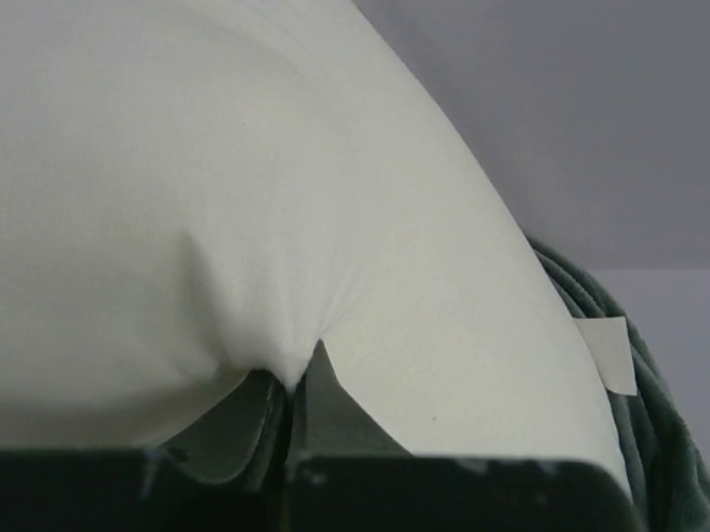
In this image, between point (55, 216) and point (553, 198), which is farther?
point (553, 198)

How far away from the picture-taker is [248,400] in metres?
0.10

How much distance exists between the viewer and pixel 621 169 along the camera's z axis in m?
0.68

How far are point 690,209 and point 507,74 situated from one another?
336 millimetres

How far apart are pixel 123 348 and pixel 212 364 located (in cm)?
2.1

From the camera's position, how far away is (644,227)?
79.7 cm

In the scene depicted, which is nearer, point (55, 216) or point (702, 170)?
point (55, 216)

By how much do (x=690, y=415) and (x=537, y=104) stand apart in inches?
20.96

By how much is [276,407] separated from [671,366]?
0.91 meters

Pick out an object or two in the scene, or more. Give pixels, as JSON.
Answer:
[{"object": "pillowcase", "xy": [440, 290]}]

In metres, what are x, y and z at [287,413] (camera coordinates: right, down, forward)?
(-0.012, 0.025, 0.097)

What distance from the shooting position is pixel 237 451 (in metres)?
0.07

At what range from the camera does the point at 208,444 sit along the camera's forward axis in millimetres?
77

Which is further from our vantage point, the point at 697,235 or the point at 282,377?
the point at 697,235

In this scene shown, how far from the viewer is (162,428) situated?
12.8 cm

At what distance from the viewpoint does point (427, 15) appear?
1.680ft

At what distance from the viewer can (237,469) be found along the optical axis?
0.07m

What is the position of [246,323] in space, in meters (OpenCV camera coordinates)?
(-0.024, 0.013, 0.125)
